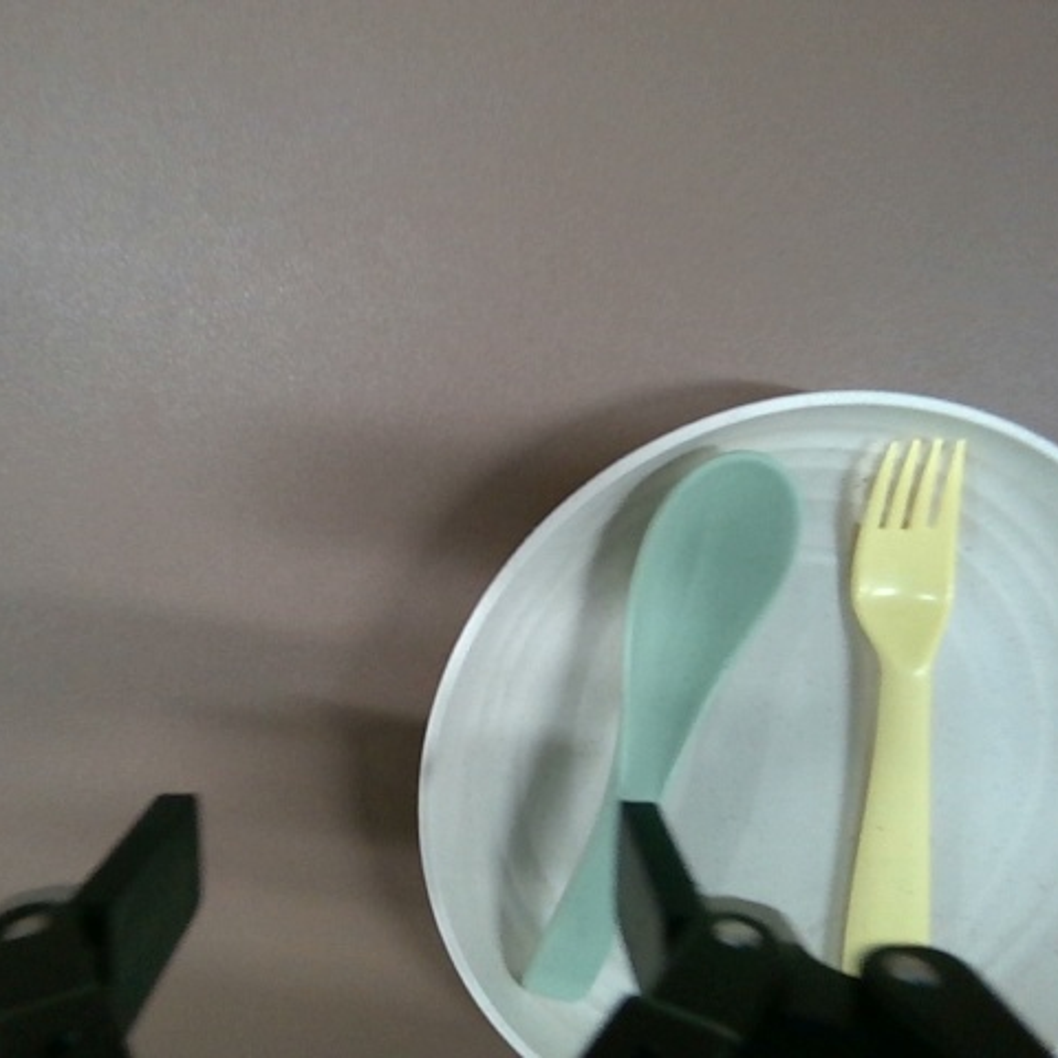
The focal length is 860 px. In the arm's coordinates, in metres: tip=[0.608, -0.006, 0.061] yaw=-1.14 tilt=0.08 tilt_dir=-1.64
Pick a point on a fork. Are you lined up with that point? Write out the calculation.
Fork: at (900, 704)
Spot straight below the gripper: (405, 740)
Gap right in the image ≈ 0.130 m
Gap up in the image ≈ 0.008 m
Image right, in the arm's axes = (cos(yaw), sin(yaw)) = (cos(-1.14), sin(-1.14)) = (0.418, -0.909)
Image up, in the arm's axes = (-sin(yaw), cos(yaw)) = (0.909, 0.418)
Move = gap right × image right + gap up × image up = 0.130 × (0.418, -0.909) + 0.008 × (0.909, 0.418) = (0.062, -0.115) m
Goal = tip + move = (0.608, -0.006) + (0.062, -0.115) = (0.670, -0.121) m
Distance to move = √(0.062² + (-0.115)²) = 0.131 m
Lined up (within 0.02 m)? 0.131 ≥ 0.02, so no
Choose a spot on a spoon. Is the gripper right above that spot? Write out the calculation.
Spoon: at (688, 664)
Spot straight below the gripper: (405, 740)
Gap right in the image ≈ 0.071 m
Gap up in the image ≈ 0.023 m
Image right, in the arm's axes = (cos(yaw), sin(yaw)) = (cos(-1.14), sin(-1.14)) = (0.418, -0.909)
Image up, in the arm's axes = (-sin(yaw), cos(yaw)) = (0.909, 0.418)
Move = gap right × image right + gap up × image up = 0.071 × (0.418, -0.909) + 0.023 × (0.909, 0.418) = (0.051, -0.055) m
Goal = tip + move = (0.608, -0.006) + (0.051, -0.055) = (0.659, -0.061) m
Distance to move = √(0.051² + (-0.055)²) = 0.075 m
Lined up (within 0.02 m)? 0.075 ≥ 0.02, so no
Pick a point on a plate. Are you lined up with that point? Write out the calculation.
Plate: at (1048, 726)
Spot straight below the gripper: (405, 740)
Gap right in the image ≈ 0.178 m
Gap up in the image ≈ -0.003 m
Image right, in the arm's axes = (cos(yaw), sin(yaw)) = (cos(-1.14), sin(-1.14)) = (0.418, -0.909)
Image up, in the arm's axes = (-sin(yaw), cos(yaw)) = (0.909, 0.418)
Move = gap right × image right + gap up × image up = 0.178 × (0.418, -0.909) + (-0.003) × (0.909, 0.418) = (0.072, -0.163) m
Goal = tip + move = (0.608, -0.006) + (0.072, -0.163) = (0.680, -0.169) m
Distance to move = √(0.072² + (-0.163)²) = 0.178 m
Lined up (within 0.02 m)? 0.178 ≥ 0.02, so no
